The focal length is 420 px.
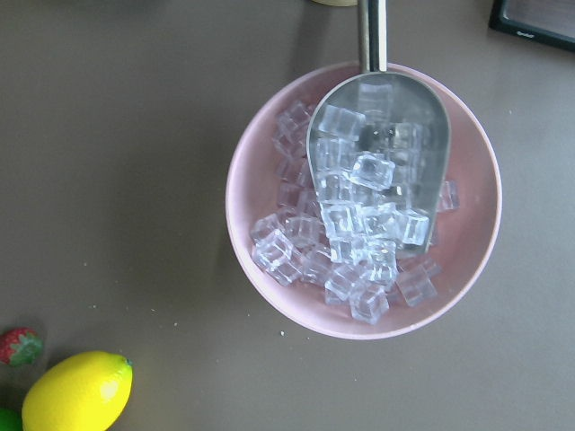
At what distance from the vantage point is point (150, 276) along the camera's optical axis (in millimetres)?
378

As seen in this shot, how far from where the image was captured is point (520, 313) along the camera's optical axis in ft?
1.335

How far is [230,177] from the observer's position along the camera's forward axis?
28.5 cm

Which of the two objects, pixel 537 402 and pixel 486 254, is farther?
pixel 537 402

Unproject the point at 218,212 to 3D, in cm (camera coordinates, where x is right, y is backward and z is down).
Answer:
(-6.4, -38.2, -0.2)

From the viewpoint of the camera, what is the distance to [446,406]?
1.320 ft

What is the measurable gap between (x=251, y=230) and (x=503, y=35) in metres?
0.310

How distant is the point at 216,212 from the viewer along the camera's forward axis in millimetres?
382

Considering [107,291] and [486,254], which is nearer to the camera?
[486,254]

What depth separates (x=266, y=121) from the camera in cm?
30.3

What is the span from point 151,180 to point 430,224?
0.243 m

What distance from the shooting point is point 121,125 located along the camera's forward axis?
374 mm

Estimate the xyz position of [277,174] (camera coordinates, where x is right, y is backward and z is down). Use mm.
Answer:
(-10, -363, -35)

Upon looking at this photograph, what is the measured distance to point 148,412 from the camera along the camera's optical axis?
0.380 metres

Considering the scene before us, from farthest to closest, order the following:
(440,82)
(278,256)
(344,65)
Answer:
(440,82) → (278,256) → (344,65)

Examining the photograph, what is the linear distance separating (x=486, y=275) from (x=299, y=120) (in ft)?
0.790

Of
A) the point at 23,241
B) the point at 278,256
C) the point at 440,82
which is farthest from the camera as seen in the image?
the point at 440,82

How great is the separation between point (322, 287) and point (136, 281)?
169 mm

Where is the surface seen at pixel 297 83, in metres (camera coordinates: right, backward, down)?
(0.006, -0.288, -0.090)

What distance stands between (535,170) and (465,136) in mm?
142

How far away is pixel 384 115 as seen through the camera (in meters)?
0.303

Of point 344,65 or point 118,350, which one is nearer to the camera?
point 344,65

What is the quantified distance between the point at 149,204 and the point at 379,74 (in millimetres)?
228
